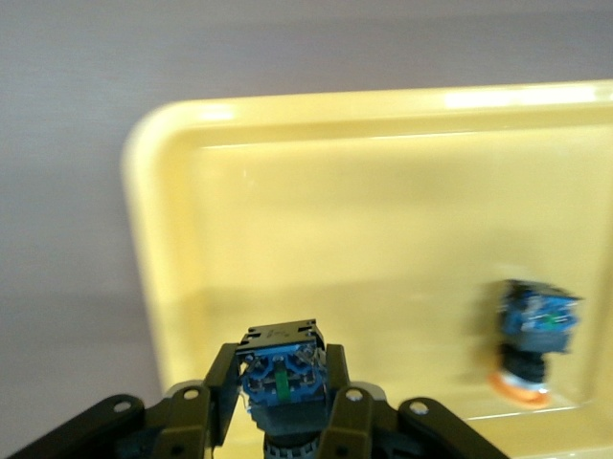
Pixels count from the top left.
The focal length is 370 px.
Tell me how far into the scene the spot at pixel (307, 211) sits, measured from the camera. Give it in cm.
23

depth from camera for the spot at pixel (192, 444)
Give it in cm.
9

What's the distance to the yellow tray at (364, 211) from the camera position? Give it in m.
0.24

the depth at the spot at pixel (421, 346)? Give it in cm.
26

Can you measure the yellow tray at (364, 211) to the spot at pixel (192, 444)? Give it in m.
0.17

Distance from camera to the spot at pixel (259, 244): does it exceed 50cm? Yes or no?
No.

